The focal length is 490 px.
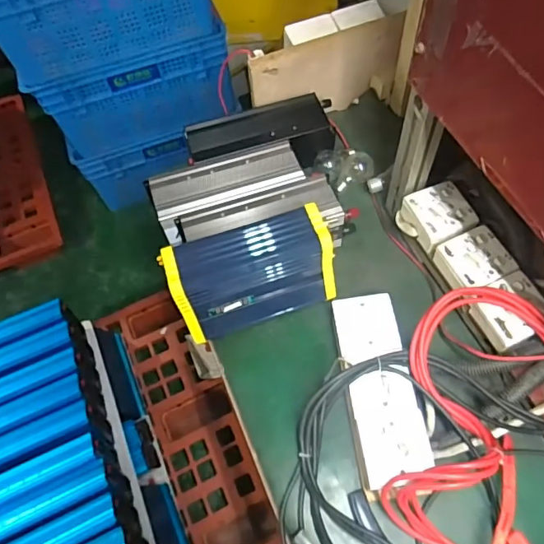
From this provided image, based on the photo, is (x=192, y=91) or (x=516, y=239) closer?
(x=516, y=239)

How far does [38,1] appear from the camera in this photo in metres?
1.176

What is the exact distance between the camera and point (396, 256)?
803 millimetres

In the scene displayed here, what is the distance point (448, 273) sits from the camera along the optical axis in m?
0.704

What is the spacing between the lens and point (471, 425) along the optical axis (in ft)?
2.039

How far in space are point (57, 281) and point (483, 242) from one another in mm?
1545

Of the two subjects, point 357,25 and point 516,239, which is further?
point 357,25

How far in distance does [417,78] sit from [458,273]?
276mm

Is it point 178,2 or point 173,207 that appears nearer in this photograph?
point 173,207

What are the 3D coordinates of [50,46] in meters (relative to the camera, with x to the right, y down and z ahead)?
(-0.570, -0.586, 1.283)

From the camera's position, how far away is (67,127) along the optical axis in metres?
1.514

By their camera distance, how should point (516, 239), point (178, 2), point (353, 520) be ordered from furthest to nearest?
point (178, 2)
point (516, 239)
point (353, 520)

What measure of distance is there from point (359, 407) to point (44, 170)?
169.2cm

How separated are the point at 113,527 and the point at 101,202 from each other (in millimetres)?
1136

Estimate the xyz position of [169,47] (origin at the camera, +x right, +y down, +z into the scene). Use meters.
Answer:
(-0.285, -0.635, 1.375)

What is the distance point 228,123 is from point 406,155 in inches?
13.19

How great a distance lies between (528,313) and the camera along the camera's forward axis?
62.3 cm

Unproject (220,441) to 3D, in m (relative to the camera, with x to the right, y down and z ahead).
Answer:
(-0.138, 0.462, 1.350)

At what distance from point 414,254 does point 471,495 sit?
36.2cm

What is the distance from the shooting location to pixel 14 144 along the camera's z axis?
1.958 meters

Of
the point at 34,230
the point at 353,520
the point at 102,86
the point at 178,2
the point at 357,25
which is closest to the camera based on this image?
the point at 353,520

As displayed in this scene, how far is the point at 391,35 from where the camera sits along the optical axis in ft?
2.719

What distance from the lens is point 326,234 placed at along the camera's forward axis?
66.0 centimetres
